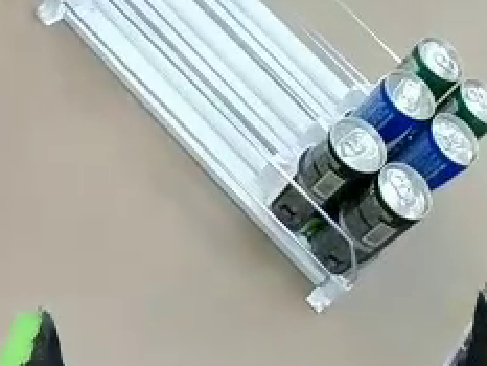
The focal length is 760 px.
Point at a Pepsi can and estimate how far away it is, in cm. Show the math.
Pixel: (442, 149)
Edges: (417, 129), (464, 170)
Apparent size = √((464 - 417)² + (170 - 129)²) = 62 px
True size ≈ 5.4 cm
Depth = focal length · true size / apparent size = 760 · 5.4 / 62 = 66.2 cm
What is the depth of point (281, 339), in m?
0.611
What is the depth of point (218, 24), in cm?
78.5
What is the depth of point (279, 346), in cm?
60.7
